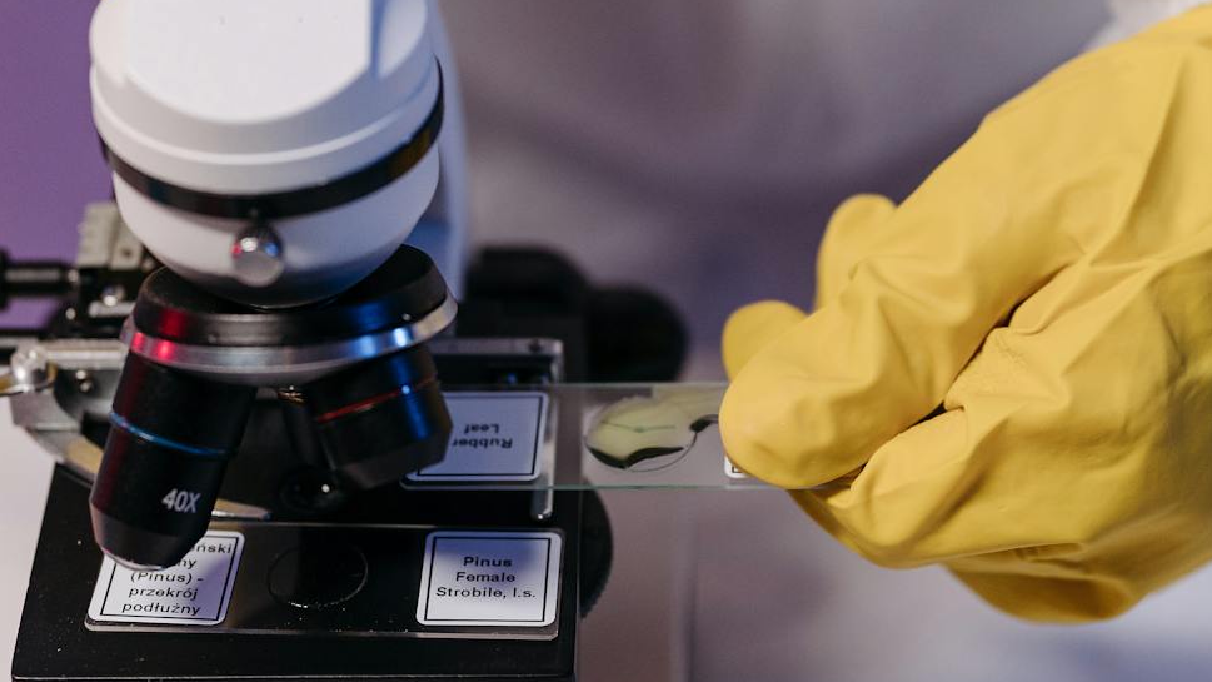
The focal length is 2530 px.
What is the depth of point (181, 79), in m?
0.343
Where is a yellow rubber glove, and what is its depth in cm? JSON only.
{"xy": [1077, 328], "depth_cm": 43.3}
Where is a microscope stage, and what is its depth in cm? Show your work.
Location: (313, 616)
Edges: (20, 640), (577, 597)
Size in pixels = √((577 − 20)² + (640 − 597)²) = 559 px
Physical size ≈ 9.6 cm
Depth = focal length × physical size / size in pixels = 2530 × 9.6 / 559 = 43.4 cm
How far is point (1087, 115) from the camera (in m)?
0.452
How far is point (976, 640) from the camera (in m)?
0.606
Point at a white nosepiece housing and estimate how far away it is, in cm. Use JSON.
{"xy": [269, 93], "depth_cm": 34.2}
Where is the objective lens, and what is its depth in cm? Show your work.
Location: (164, 462)
Edges: (130, 566), (193, 376)
Size in pixels = √((193 − 130)² + (566 − 376)²) = 200 px
Physical size ≈ 3.0 cm
Depth = focal length × physical size / size in pixels = 2530 × 3.0 / 200 = 38.0 cm
